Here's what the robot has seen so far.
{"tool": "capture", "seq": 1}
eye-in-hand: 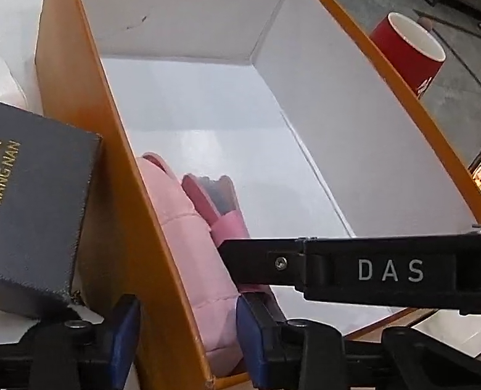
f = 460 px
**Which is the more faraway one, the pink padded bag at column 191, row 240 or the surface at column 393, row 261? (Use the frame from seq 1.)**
pink padded bag at column 191, row 240

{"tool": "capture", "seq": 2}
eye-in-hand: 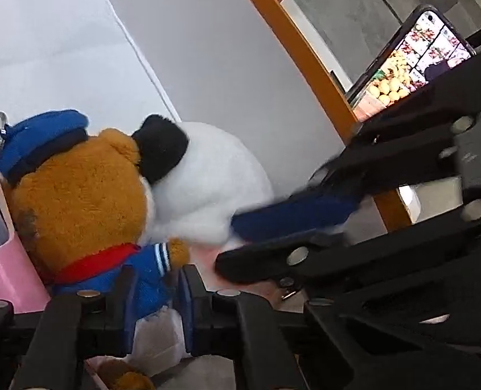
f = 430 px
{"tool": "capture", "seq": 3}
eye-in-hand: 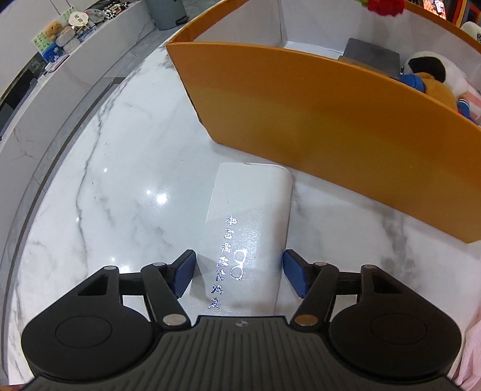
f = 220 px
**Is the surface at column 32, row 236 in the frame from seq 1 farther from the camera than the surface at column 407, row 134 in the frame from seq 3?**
yes

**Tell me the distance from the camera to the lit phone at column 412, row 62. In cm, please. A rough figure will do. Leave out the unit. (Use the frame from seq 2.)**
26

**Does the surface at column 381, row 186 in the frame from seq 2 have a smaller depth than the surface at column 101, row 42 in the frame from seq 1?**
yes

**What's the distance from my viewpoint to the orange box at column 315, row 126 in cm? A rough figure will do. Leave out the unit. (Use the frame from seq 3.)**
13

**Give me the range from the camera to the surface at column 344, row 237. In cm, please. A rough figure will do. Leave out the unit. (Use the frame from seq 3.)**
16

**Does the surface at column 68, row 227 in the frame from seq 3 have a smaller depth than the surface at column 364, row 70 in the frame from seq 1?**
yes

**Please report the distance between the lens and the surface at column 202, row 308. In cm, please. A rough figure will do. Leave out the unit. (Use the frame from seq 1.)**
16

